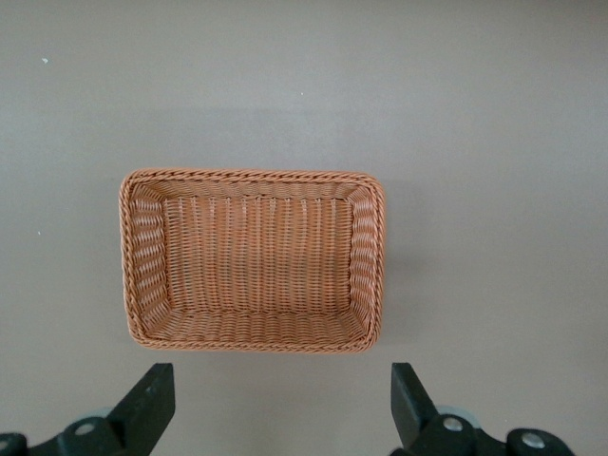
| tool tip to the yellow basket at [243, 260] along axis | 15 in |
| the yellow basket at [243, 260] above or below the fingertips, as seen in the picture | Above |
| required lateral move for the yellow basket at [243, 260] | Left |
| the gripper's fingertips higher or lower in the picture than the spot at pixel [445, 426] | Higher |
